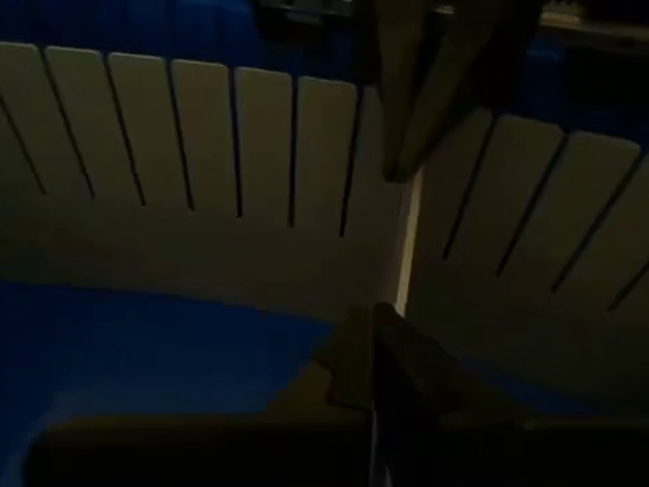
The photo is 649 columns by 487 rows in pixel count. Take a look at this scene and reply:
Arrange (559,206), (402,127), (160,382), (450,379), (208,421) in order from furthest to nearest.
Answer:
(160,382), (559,206), (402,127), (450,379), (208,421)

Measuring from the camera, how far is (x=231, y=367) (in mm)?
287

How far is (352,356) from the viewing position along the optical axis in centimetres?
7.5

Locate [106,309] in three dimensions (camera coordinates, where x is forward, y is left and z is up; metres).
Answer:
(0.309, 0.153, -0.046)

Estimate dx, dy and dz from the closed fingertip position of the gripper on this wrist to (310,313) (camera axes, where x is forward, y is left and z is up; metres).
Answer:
(0.194, 0.022, -0.028)

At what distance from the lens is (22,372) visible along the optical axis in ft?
0.925

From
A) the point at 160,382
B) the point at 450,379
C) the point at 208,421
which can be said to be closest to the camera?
the point at 208,421

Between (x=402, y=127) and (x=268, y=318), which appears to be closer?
(x=402, y=127)

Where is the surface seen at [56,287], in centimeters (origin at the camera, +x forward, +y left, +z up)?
(31.7, 19.3, -3.2)

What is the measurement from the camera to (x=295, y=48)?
19.1 cm

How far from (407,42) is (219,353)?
221mm

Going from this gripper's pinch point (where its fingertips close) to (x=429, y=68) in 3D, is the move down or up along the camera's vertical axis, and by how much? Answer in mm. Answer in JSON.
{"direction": "up", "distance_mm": 88}

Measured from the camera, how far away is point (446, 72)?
15.9cm

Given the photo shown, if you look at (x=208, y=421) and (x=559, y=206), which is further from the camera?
(x=559, y=206)

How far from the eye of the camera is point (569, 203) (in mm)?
200

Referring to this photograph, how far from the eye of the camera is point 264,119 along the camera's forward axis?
0.689ft

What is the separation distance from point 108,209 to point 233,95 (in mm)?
113

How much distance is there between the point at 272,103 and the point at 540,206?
0.442 feet

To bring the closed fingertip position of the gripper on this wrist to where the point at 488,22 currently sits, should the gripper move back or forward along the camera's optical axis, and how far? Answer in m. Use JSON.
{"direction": "forward", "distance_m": 0.045}

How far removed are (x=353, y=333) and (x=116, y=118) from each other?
0.189 m

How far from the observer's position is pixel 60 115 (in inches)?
8.67

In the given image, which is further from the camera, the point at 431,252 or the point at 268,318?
the point at 268,318

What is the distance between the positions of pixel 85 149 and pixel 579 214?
0.820 feet

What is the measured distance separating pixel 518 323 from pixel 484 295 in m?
0.031

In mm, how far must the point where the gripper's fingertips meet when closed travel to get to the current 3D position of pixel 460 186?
119

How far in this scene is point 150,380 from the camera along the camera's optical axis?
28.0cm

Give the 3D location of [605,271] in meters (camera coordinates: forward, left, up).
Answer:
(0.218, -0.143, -0.014)
